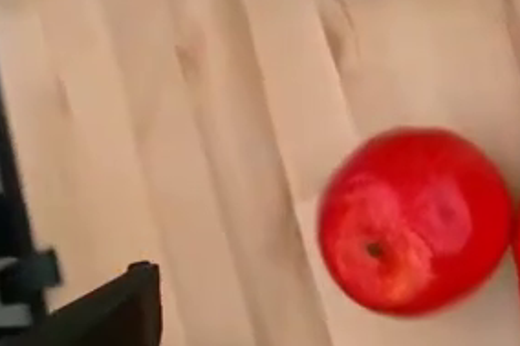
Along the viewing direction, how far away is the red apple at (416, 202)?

around 223 mm

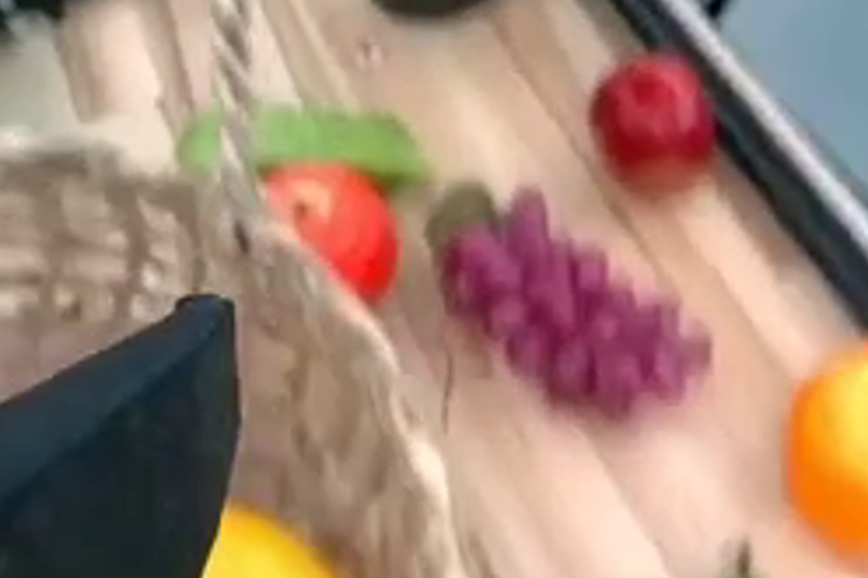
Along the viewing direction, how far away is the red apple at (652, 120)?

around 538 mm

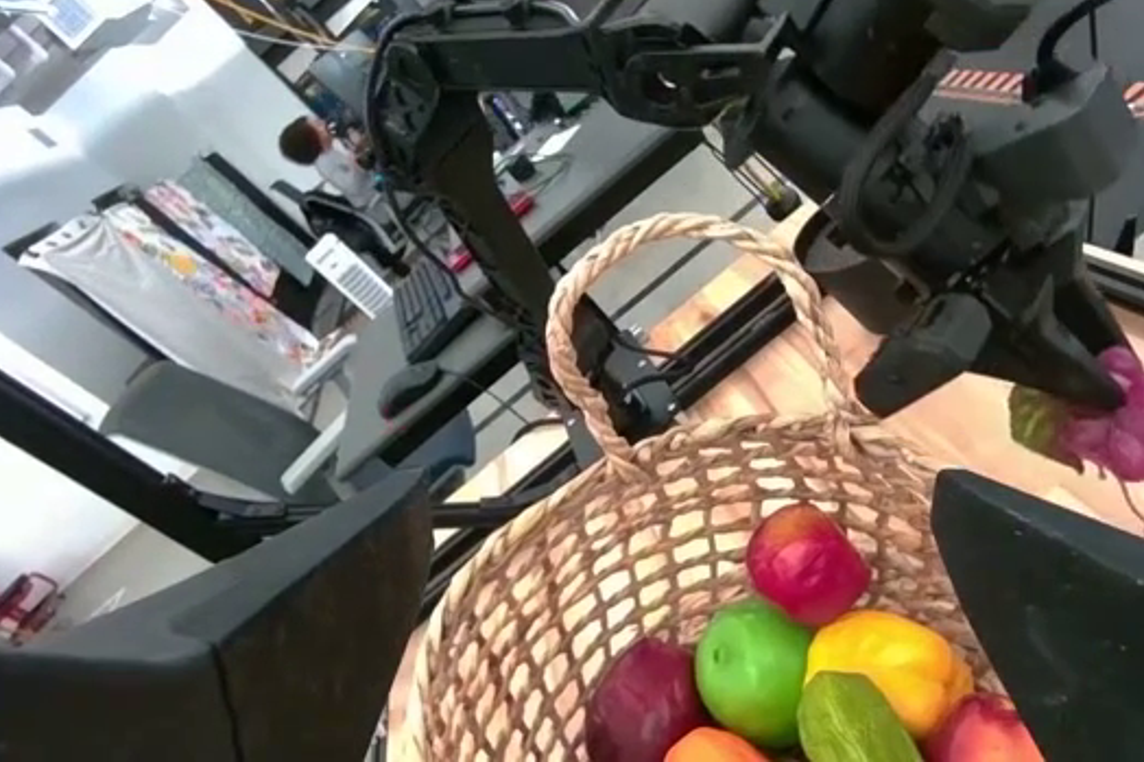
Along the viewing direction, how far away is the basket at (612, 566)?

around 425 mm

